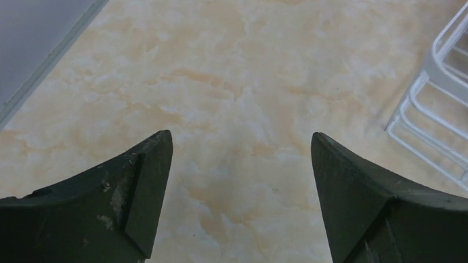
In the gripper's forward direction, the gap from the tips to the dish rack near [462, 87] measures 2.4 centimeters.
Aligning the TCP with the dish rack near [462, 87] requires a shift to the right.
